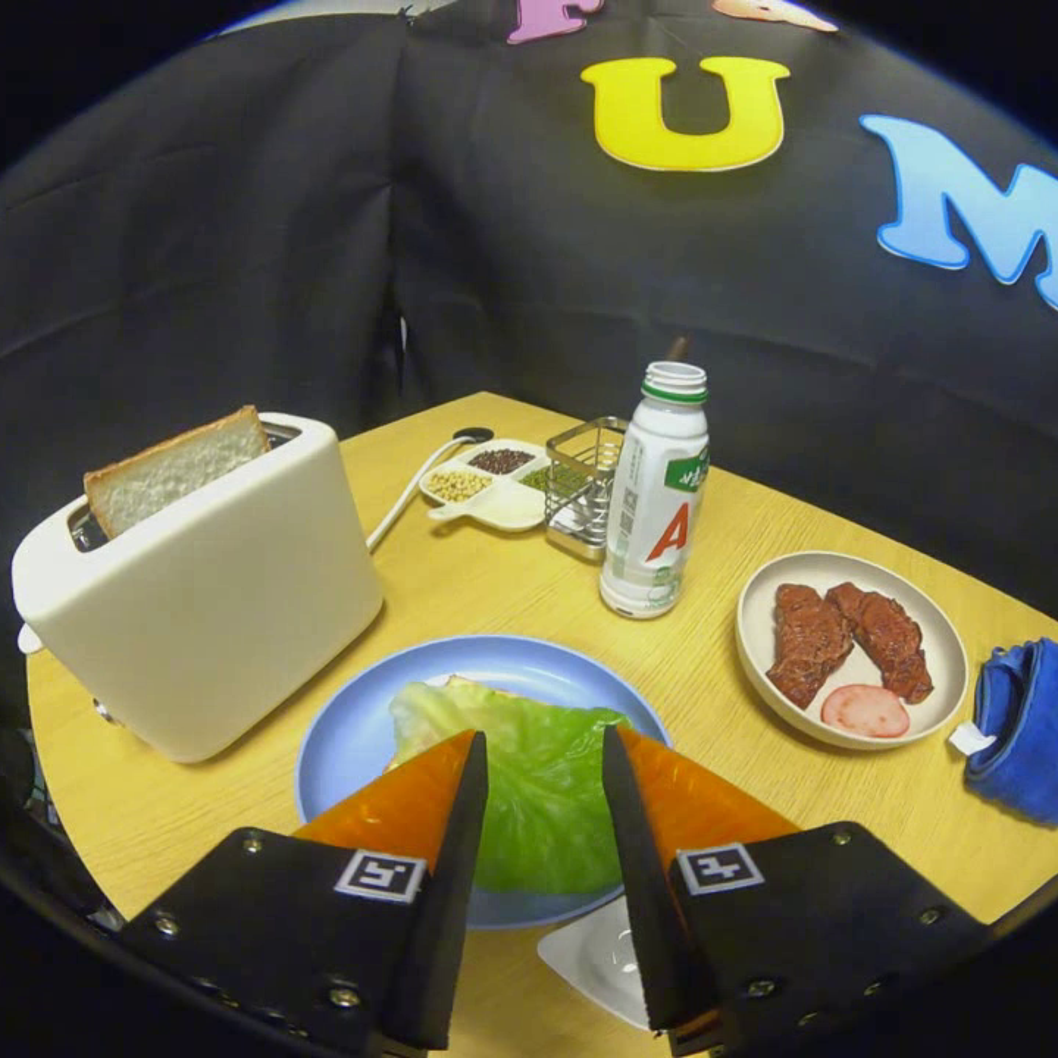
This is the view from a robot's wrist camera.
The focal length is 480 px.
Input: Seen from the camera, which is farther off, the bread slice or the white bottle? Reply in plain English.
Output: Of the bread slice and the white bottle, the one with the larger depth is the white bottle.
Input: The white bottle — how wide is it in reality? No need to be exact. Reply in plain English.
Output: From the image, the width of the white bottle is estimated at 6 cm.
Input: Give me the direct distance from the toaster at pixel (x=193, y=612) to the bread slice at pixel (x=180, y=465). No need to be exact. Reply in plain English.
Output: The distance from the toaster at pixel (x=193, y=612) to the bread slice at pixel (x=180, y=465) is 9 cm.
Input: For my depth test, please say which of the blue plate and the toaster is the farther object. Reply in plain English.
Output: Between the blue plate and the toaster, the object deeper in the scene is the blue plate.
